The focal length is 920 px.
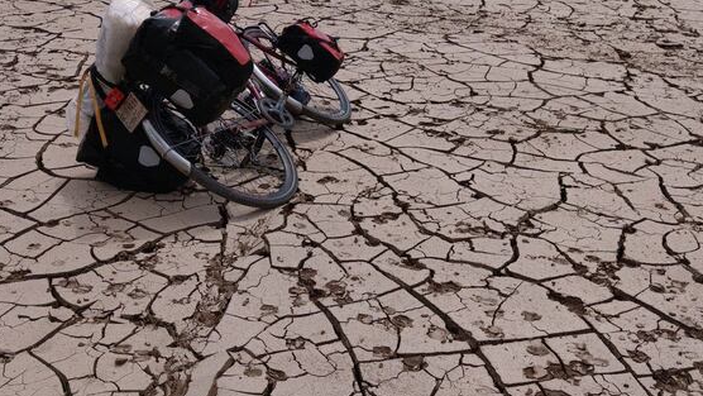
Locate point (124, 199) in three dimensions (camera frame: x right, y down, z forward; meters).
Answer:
(-0.79, 0.00, 3.21)

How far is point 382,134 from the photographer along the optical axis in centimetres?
380

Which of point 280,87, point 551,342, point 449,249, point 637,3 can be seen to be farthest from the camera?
point 637,3

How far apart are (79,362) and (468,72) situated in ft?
8.94

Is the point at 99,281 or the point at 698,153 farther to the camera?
the point at 698,153

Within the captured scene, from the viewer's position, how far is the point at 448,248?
2.95 m

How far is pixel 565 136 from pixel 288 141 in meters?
1.16

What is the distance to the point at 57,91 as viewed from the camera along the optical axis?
4.17 m

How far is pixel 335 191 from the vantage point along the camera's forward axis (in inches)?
130

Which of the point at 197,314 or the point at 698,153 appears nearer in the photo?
the point at 197,314

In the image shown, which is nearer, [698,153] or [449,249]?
[449,249]

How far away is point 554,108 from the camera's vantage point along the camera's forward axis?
13.5ft

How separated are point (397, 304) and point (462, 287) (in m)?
0.22

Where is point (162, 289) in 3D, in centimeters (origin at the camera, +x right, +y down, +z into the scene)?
(-55, 27, 270)

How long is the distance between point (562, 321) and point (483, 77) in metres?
2.13

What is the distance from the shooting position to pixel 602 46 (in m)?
4.95

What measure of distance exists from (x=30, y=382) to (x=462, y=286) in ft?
4.01

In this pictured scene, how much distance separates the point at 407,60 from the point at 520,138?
1087 millimetres

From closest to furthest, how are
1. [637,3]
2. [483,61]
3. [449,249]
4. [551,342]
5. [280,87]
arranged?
[551,342] → [449,249] → [280,87] → [483,61] → [637,3]

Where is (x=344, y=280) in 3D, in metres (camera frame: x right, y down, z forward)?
(-0.02, 0.25, 2.76)

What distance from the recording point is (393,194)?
331cm

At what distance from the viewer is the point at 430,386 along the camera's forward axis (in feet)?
7.59

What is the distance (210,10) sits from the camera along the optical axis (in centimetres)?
330
